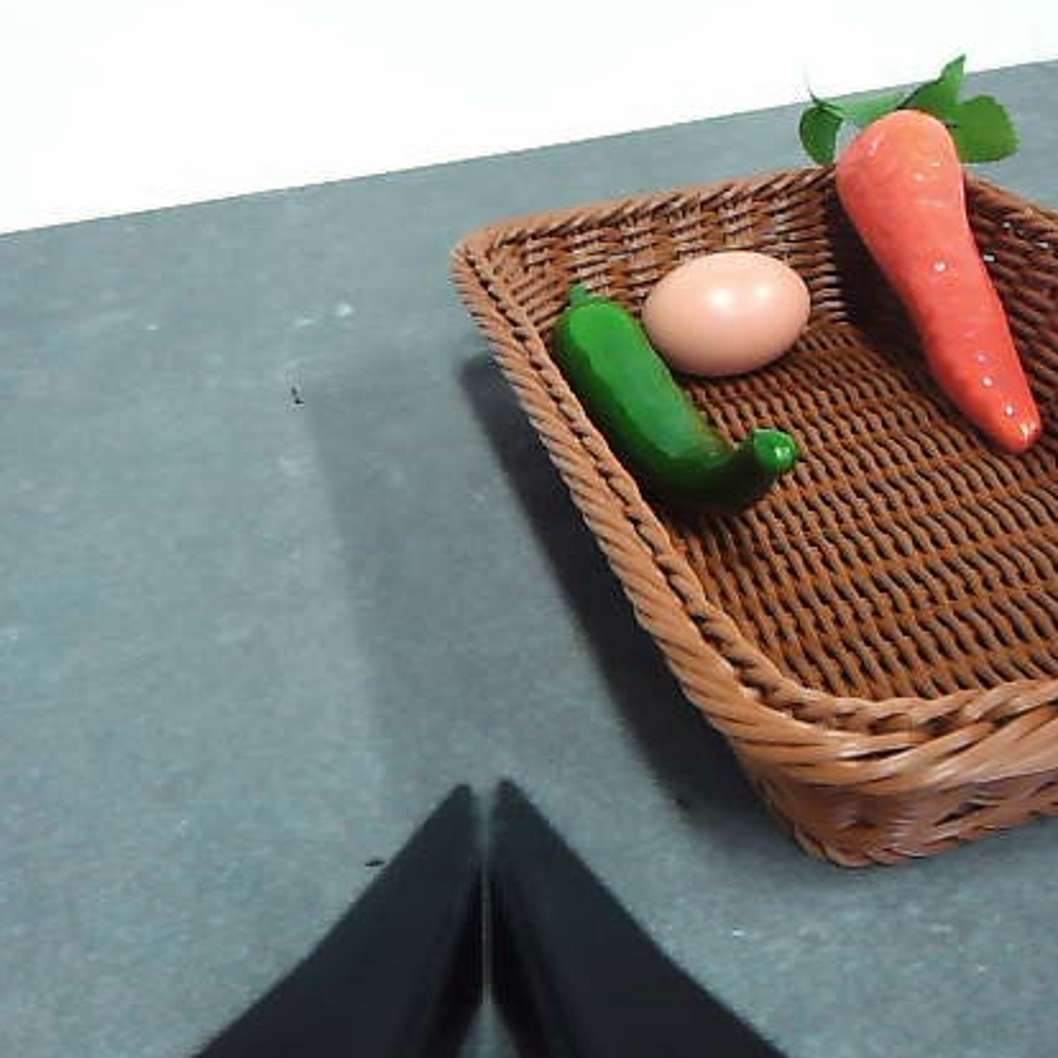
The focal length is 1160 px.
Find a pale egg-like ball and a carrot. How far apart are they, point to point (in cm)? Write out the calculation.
Pale egg-like ball: pixel (729, 315), depth ≈ 40.7 cm
Carrot: pixel (949, 267), depth ≈ 39.0 cm
Difference in the image plane ≈ 7.1 cm
Depth difference = 40.7 - 39.0 = 1.7 cm
Total distance = sqrt(difference in the image plane^2 + depth difference^2) = sqrt(7.1^2 + 1.7^2) = 7.3 cm
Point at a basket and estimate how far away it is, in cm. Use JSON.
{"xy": [926, 762], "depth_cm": 19.9}
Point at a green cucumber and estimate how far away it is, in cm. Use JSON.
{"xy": [660, 407], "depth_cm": 36.2}
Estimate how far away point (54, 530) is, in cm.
41.5
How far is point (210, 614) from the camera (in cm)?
36.5
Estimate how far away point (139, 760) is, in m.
0.31
